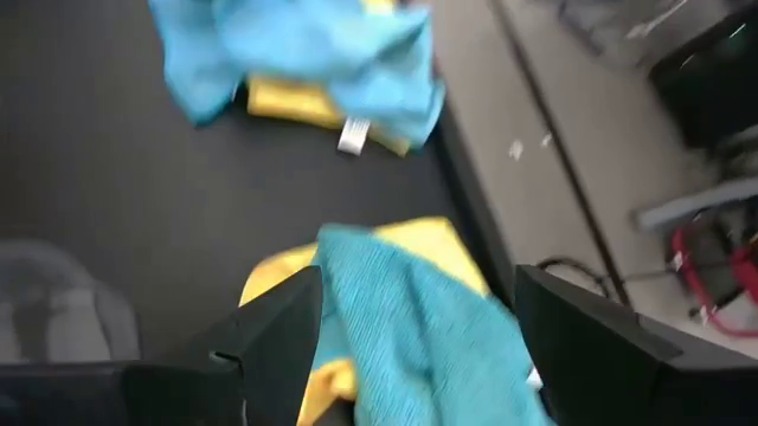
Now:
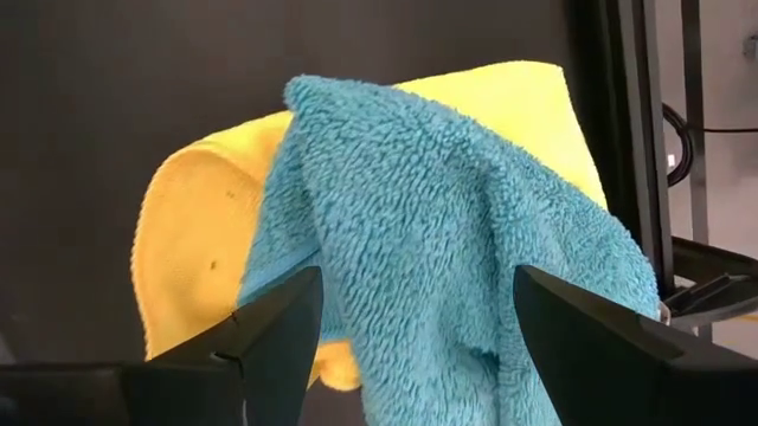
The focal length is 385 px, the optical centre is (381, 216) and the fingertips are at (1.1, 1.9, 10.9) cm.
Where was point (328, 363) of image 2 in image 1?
[336, 374]
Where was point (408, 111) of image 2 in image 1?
[371, 238]
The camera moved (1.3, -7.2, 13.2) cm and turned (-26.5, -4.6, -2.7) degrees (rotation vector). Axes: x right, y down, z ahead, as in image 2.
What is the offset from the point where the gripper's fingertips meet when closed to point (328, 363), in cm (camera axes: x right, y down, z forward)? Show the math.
Same point in image 1: (336, 374)
Lens distortion: small
With the camera's turn undone = (336, 374) rotated by (26.5, 4.6, 2.7) degrees = (367, 186)
Parallax in y = 186 - 363 = -177 px
Pixels from centre = 186 - 216 = -30 px
Depth = (focal length * move down - pixels from centre * move ahead) / parallax = (385 * (-7.2) - (-30) * 13.2) / (-177) = (-2772 - (-396)) / (-177) = -2376 / (-177) = 13.4 cm
Right of the camera = (x - centre x) * depth / focal length = (328 - 381) * 13.4 / 385 = -1.8 cm
Down from the camera = (y - centre y) * depth / focal length = (363 - 216) * 13.4 / 385 = 5.1 cm
From the fingertips = (right, down, depth) - fingertips = (-1.8, 5.1, 13.4) - (1.1, 1.9, 10.9) = (-2.9, 3.2, 2.5) cm
Between the fingers? no
